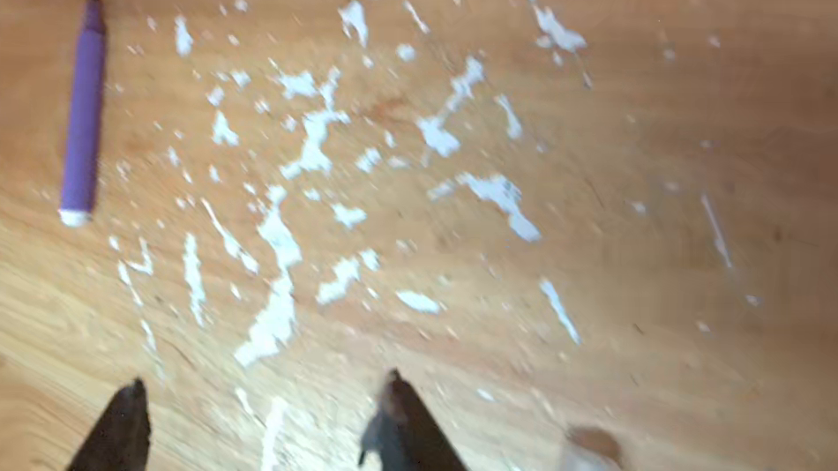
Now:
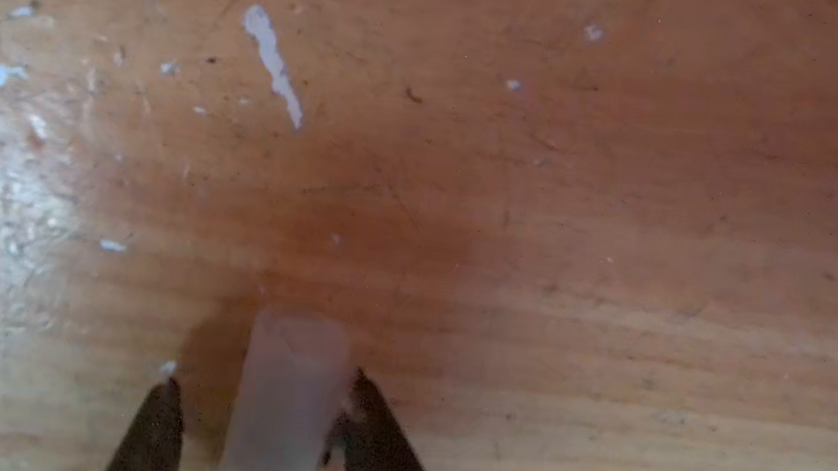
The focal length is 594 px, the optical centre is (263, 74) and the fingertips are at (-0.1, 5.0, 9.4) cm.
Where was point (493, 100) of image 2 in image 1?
[692, 335]
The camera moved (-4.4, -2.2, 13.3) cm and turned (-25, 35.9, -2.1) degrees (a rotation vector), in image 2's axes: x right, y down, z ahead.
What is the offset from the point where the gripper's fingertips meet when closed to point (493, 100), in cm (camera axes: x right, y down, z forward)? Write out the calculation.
Match in image 1: (692, 335)
Lens distortion: small
With the camera's turn undone = (692, 335) rotated by (25, -35.9, 2.1) degrees = (243, 39)
Disparity in x = 243 - 493 = -250 px
Pixels from centre = 243 - 263 = -20 px
Depth = (focal length * move right - pixels from centre * move ahead) / disparity = (594 * (-4.4) - (-20) * 13.3) / (-250) = (-2613.6 - (-266)) / (-250) = -2347.6 / (-250) = 9.4 cm
Right of the camera = (x - centre x) * depth / focal length = (493 - 263) * 9.4 / 594 = 3.6 cm
Down from the camera = (y - centre y) * depth / focal length = (100 - 74) * 9.4 / 594 = 0.4 cm
Offset = (right, down, depth) - fingertips = (3.6, 0.4, 9.4) - (-0.1, 5.0, 9.4) = (3.7, -4.6, 0.0) cm
Between the fingers? no
